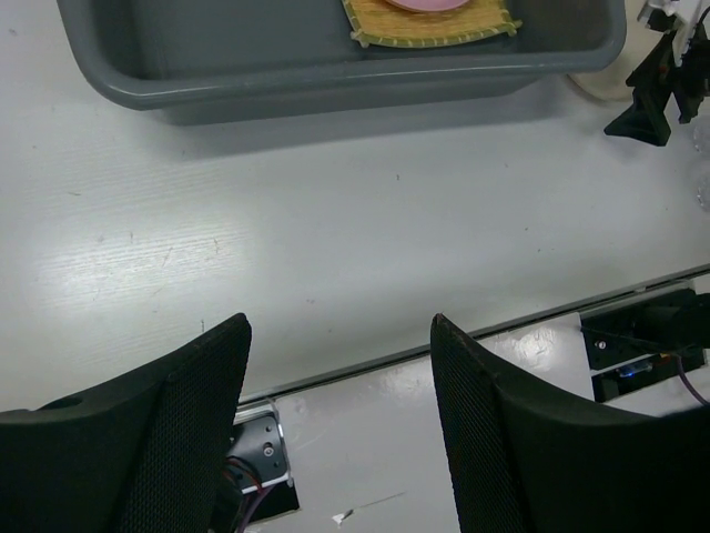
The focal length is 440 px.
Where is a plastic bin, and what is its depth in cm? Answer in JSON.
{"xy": [198, 60], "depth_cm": 46.7}
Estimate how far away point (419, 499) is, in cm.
51.3
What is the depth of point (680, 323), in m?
0.507
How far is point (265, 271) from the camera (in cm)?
47.9
